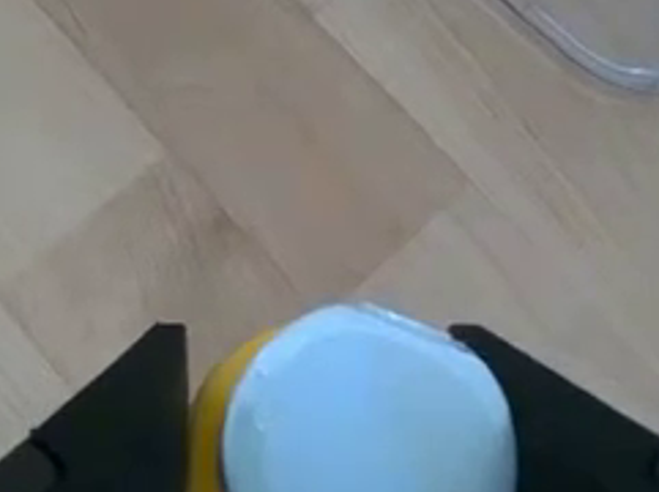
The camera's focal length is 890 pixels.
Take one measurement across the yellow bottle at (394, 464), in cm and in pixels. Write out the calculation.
Actual span ≈ 3.2 cm
Opposite edges: (192, 464), (518, 464)
Apparent span = 518 - 192 = 326 px
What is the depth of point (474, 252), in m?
0.191
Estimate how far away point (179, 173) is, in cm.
19.0
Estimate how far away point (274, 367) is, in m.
0.080
